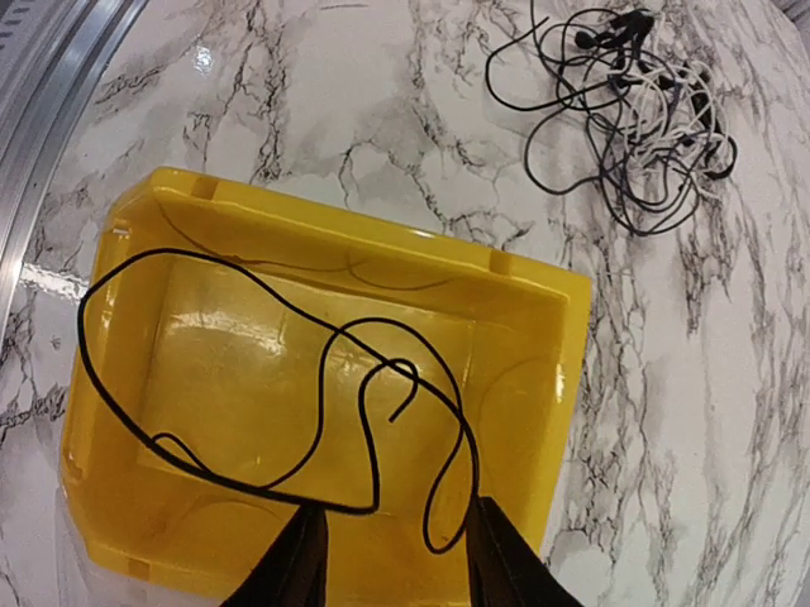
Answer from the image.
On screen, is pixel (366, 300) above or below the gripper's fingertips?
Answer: above
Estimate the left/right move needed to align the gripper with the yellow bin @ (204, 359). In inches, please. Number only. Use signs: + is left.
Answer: +3.3
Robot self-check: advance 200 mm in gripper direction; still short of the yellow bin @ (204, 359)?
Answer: nope
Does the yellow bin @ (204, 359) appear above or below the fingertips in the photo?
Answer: above
